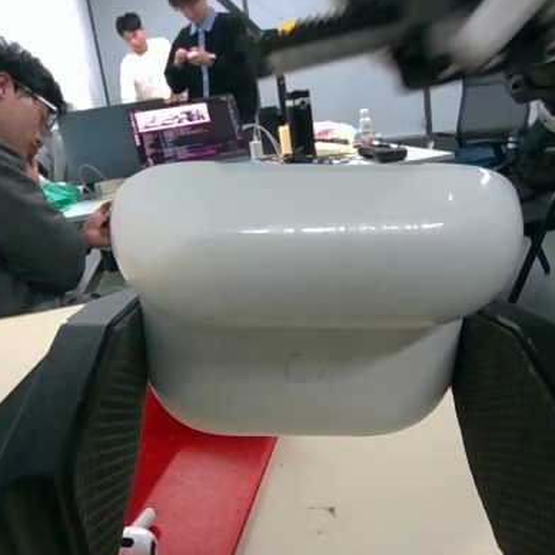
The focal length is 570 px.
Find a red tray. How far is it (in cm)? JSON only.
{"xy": [209, 485], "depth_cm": 28.6}
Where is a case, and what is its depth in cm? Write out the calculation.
Position in the image: (316, 299)
Endpoints: (140, 298), (492, 298)
Apparent span = 492 - 140 = 352 px
Physical span: about 4.9 cm
Depth = focal length * physical span / apparent span = 570 * 4.9 / 352 = 7.9 cm
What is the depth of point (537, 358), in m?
0.070
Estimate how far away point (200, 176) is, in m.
0.081
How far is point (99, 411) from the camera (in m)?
0.068
